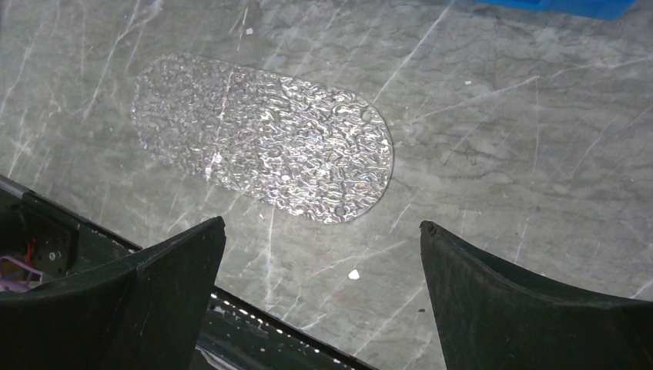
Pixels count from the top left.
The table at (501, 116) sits 24.6cm from the camera.
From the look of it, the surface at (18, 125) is 44.6cm from the camera.
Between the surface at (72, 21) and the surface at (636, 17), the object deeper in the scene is the surface at (72, 21).
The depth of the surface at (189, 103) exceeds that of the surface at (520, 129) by 10.1cm.
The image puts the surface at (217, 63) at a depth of 32.7cm.
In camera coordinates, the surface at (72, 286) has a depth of 7.4cm.
